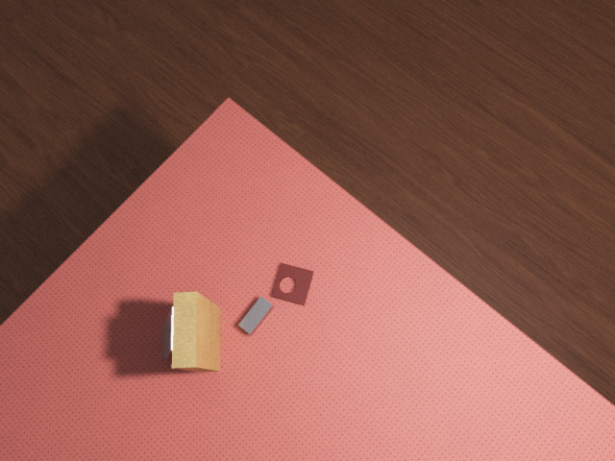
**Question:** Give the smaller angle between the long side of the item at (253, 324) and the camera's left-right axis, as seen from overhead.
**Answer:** 53°.

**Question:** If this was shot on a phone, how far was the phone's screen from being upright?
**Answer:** 74°.

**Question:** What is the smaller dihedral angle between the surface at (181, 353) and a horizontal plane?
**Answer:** 0°.

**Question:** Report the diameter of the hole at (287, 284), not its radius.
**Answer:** 3.4 cm.

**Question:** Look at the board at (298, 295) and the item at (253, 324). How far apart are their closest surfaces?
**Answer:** 1.2 cm.

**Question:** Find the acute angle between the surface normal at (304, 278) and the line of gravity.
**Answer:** 0°.

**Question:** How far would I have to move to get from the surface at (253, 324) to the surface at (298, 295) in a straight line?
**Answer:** 10.5 cm.

